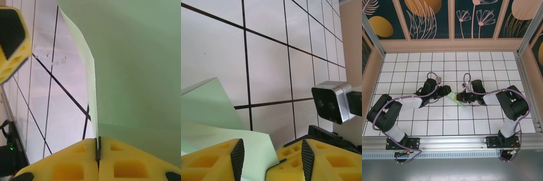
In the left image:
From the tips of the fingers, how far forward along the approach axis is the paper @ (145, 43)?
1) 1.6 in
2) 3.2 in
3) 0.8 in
1)
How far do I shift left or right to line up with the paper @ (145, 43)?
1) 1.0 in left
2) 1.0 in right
2)
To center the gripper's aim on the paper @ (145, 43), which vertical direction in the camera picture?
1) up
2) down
1)
